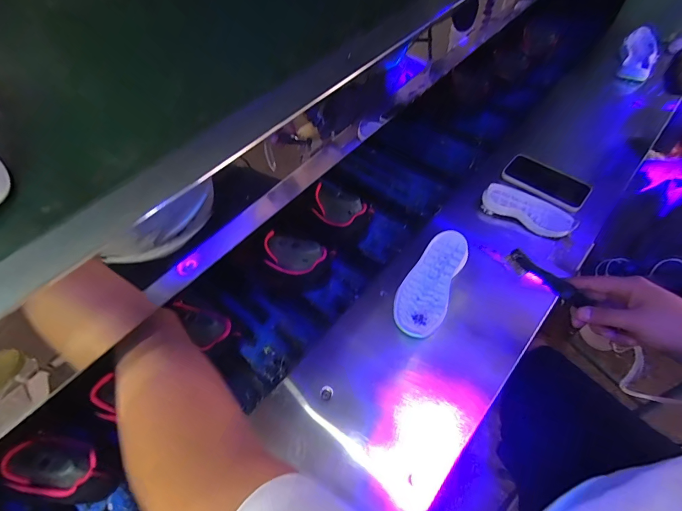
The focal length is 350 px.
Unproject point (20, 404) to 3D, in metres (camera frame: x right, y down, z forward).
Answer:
(-0.479, 0.223, 0.523)

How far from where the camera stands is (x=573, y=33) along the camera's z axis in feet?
3.683

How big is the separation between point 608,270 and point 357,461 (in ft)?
1.835

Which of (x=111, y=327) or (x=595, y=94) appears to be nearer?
(x=111, y=327)

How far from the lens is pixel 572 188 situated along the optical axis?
69.7 centimetres

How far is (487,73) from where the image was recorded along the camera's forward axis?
80.7 centimetres

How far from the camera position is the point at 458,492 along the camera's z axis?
103.6cm

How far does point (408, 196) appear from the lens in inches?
29.35

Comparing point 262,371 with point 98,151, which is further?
point 262,371

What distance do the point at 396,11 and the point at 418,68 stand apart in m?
0.203

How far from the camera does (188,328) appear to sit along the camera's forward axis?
0.519 metres

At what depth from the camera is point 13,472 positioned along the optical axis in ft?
1.367

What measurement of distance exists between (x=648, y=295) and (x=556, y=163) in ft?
2.316

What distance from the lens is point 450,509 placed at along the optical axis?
3.311 feet

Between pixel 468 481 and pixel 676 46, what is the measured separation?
51.61 inches

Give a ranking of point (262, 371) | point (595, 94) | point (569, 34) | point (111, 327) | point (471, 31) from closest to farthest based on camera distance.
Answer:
1. point (111, 327)
2. point (262, 371)
3. point (595, 94)
4. point (471, 31)
5. point (569, 34)

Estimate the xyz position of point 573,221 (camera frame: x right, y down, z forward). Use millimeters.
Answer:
(419, -61, 631)

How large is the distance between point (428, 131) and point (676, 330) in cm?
62.2

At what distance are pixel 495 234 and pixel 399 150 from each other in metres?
0.299

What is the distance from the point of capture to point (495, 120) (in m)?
0.908

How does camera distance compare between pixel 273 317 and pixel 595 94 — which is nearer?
pixel 273 317

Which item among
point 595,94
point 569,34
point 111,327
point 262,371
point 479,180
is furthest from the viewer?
point 569,34

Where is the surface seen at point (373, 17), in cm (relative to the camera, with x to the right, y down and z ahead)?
(10.0, -72.8, 107.0)
